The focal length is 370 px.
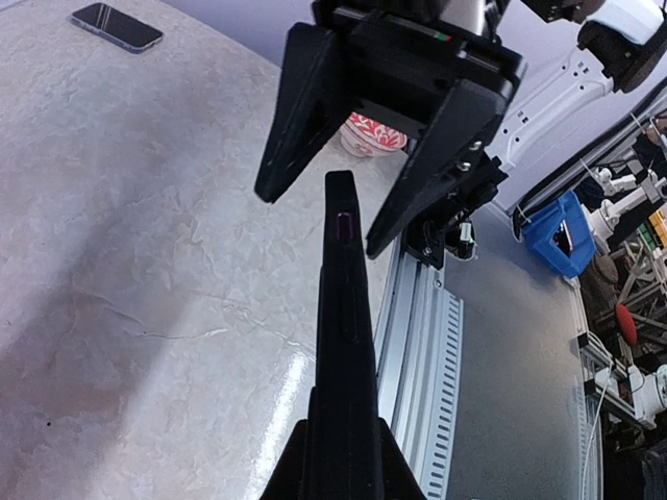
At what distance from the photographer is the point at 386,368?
36.7 centimetres

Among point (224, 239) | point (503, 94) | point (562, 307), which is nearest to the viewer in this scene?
point (503, 94)

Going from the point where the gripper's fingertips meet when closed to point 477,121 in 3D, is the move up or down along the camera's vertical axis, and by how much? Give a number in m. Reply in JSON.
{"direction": "up", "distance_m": 0.097}

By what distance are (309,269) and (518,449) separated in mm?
369

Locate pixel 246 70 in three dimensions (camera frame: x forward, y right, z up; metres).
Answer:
(0.517, -0.138, 0.281)

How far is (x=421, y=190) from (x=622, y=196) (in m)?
1.360

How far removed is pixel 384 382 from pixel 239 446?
0.162m

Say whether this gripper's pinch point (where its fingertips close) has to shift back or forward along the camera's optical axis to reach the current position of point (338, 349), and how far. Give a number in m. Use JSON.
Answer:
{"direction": "back", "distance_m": 0.019}

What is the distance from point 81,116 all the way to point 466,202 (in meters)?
0.496

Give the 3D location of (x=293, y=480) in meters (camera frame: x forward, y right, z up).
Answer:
(0.064, -0.008, -0.046)

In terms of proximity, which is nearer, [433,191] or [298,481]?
[298,481]

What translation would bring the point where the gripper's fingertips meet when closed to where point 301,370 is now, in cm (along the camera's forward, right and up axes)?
(22.4, -3.1, -5.6)

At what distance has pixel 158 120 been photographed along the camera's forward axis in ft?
1.229

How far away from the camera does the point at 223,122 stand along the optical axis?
430 millimetres

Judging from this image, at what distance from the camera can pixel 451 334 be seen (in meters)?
0.445

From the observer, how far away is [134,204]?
0.309 metres

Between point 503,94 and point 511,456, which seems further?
point 511,456

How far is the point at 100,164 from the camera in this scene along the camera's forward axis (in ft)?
1.006

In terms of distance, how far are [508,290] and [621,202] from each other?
88.6 cm

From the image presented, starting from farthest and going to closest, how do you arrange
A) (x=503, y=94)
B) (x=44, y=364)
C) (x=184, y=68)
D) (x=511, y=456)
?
(x=184, y=68) > (x=511, y=456) > (x=44, y=364) > (x=503, y=94)

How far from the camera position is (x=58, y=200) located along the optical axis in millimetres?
266

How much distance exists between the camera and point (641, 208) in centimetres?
105.1

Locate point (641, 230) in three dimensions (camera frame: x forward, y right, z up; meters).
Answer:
(2.802, 3.079, 0.202)

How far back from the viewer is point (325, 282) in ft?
0.306

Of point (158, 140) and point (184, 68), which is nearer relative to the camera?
point (158, 140)

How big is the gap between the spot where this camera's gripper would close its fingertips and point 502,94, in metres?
0.128

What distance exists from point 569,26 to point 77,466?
829 millimetres
